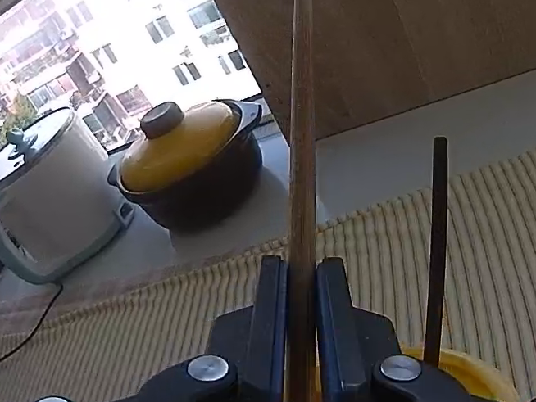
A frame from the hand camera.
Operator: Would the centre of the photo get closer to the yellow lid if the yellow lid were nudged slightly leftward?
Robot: no
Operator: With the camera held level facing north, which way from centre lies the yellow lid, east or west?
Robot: west
